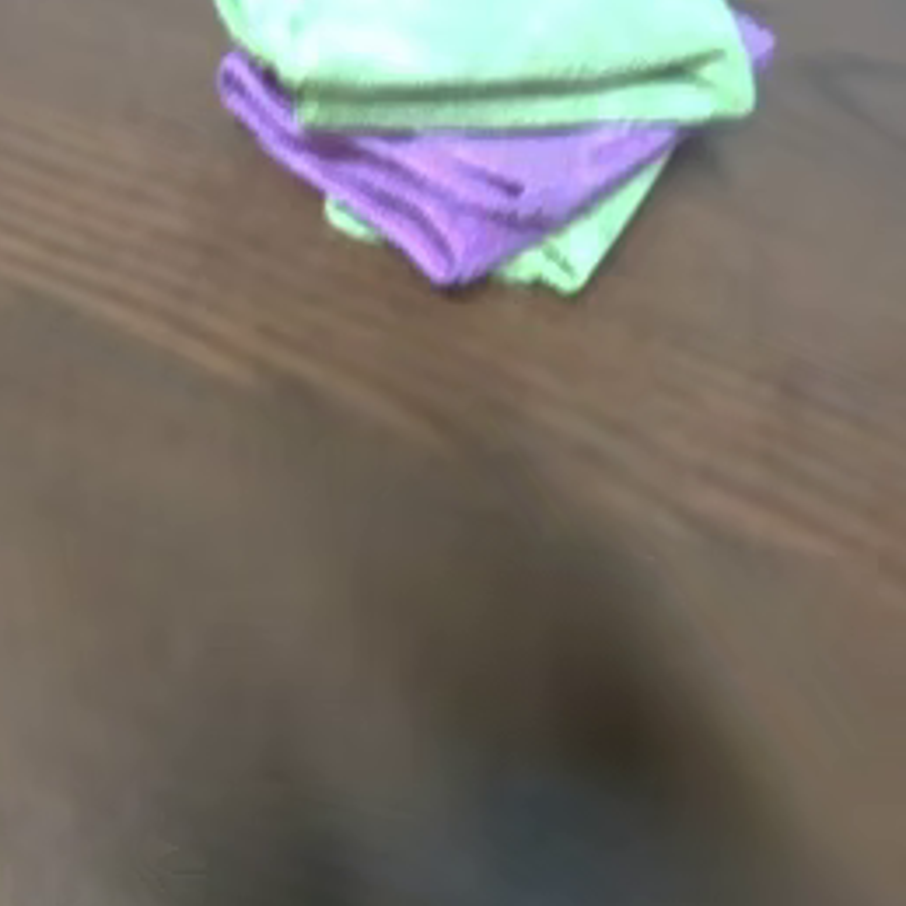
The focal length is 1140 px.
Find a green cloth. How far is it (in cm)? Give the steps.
Position in the image: (442, 5)
Edges: (218, 6), (725, 6)
Apparent size = 725 - 218 = 507 px
True size: about 15.1 cm
Depth = focal length * true size / apparent size = 1140 * 15.1 / 507 = 34.0 cm
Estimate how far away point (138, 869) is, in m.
0.25
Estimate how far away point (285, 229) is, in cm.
36.3
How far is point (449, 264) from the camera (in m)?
0.34
